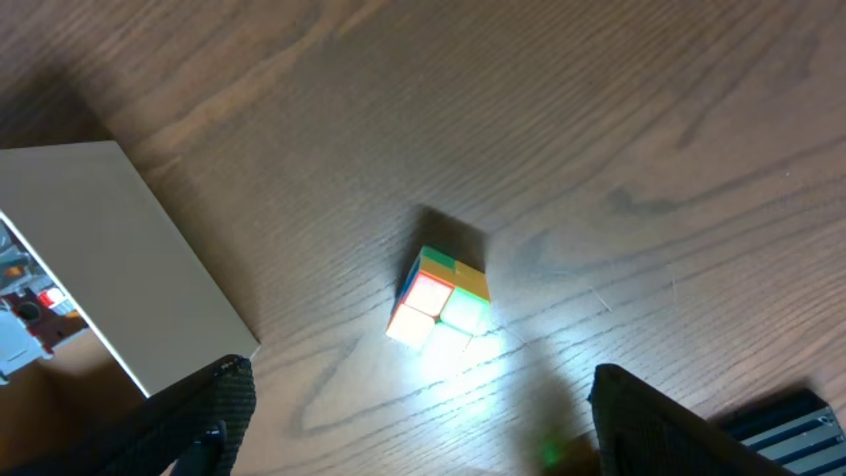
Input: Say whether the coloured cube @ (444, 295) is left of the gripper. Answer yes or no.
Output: No.
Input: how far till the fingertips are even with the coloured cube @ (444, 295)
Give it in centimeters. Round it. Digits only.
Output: 15
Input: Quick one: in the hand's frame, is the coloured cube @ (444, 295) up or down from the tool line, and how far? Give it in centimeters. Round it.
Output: down 7
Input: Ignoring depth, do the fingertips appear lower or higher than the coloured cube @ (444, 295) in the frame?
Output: Lower.
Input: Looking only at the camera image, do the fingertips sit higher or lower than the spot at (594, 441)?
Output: Higher.
